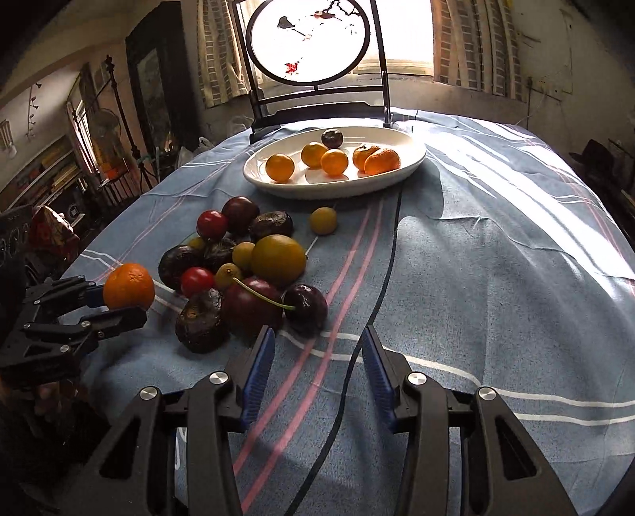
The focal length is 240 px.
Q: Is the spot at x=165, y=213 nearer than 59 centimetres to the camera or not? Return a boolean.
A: True
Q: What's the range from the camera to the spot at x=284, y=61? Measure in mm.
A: 433 millimetres.
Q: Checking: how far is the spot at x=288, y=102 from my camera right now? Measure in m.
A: 1.149 metres.
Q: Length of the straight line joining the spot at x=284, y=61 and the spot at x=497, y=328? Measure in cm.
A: 66.3 centimetres.
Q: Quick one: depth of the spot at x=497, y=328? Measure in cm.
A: 12.5 centimetres.
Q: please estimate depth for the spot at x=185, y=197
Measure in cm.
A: 36.7 centimetres.
